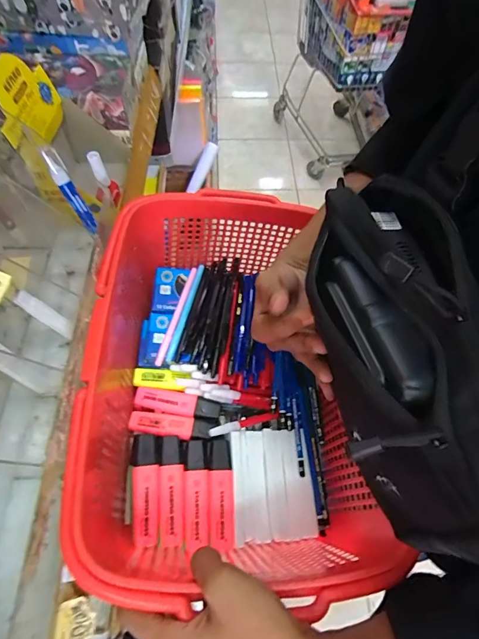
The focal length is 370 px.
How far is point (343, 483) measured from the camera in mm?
408

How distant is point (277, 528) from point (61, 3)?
2.142 feet

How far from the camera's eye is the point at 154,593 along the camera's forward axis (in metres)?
0.266

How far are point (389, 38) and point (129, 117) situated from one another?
1.299m

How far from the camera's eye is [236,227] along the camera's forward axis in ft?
1.589

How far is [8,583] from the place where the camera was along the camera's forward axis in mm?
298

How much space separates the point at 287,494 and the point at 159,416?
0.170m

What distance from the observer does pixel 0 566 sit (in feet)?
0.982

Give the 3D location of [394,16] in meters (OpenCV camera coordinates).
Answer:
(0.534, -1.044, 1.253)

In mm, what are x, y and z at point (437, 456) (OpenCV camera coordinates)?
(104, 72, 200)

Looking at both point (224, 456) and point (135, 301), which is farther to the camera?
point (135, 301)

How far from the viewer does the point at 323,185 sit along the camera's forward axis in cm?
177.8

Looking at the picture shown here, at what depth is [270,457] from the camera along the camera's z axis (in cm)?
44.0

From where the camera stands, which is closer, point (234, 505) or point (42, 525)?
point (42, 525)

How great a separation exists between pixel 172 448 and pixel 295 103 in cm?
215.5

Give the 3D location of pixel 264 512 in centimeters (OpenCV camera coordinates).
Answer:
(2.7, 20.8, 41.2)

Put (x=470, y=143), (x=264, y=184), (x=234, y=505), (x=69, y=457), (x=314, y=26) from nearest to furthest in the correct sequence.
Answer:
1. (x=470, y=143)
2. (x=69, y=457)
3. (x=234, y=505)
4. (x=314, y=26)
5. (x=264, y=184)

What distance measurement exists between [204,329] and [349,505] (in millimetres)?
255

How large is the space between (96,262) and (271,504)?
318 mm

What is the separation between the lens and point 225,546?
1.257ft

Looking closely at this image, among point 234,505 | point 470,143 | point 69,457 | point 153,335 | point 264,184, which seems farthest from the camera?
point 264,184

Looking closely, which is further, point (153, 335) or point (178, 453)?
point (153, 335)

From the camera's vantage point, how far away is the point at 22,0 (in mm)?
431
